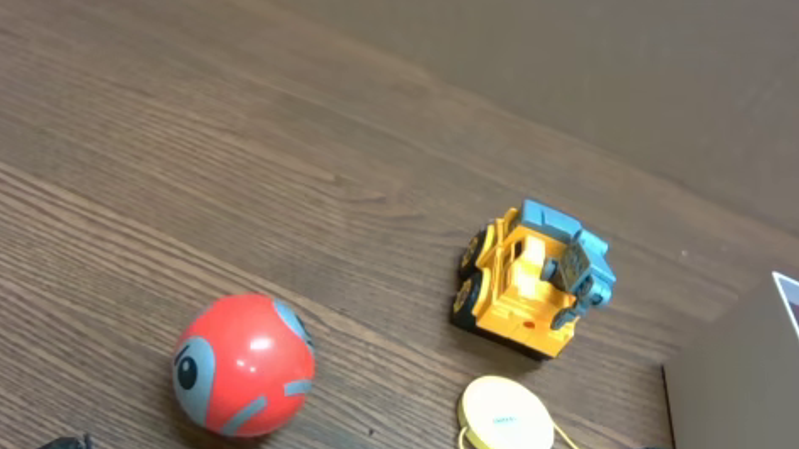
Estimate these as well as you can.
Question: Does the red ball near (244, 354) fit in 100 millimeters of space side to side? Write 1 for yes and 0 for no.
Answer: 1

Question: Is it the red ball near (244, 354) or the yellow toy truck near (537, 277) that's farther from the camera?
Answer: The yellow toy truck

